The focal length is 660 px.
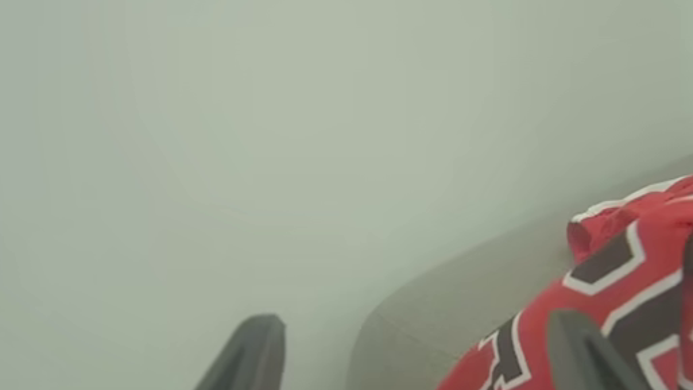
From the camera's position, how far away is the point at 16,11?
58.1 cm

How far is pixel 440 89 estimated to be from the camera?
0.84 meters

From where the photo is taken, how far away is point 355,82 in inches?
30.45

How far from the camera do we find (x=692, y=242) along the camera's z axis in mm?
125

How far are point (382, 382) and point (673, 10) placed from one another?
0.86 meters

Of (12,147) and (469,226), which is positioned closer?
(12,147)

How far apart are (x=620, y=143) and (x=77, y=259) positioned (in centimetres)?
86.7

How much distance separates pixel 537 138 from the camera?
3.170ft

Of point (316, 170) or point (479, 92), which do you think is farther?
point (479, 92)

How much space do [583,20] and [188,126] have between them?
0.60 m

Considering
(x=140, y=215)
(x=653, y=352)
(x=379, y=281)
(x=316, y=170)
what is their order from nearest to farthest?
(x=653, y=352) < (x=140, y=215) < (x=316, y=170) < (x=379, y=281)

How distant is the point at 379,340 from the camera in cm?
64.6

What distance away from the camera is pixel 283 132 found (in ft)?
2.41

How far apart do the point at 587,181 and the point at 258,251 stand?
1.969 ft

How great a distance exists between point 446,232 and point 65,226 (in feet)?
1.58

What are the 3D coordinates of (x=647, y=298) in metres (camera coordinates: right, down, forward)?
(0.064, 0.022, 0.132)

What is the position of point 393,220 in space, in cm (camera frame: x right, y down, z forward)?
(6.3, 3.3, 84.7)

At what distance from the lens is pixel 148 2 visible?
63.5 centimetres

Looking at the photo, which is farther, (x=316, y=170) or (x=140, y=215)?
(x=316, y=170)

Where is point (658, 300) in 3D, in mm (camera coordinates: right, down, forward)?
(66, 22, 131)

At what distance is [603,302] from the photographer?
0.14 m

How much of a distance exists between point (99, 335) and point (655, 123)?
0.97 metres

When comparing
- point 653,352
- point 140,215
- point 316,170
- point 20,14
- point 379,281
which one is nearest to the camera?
point 653,352
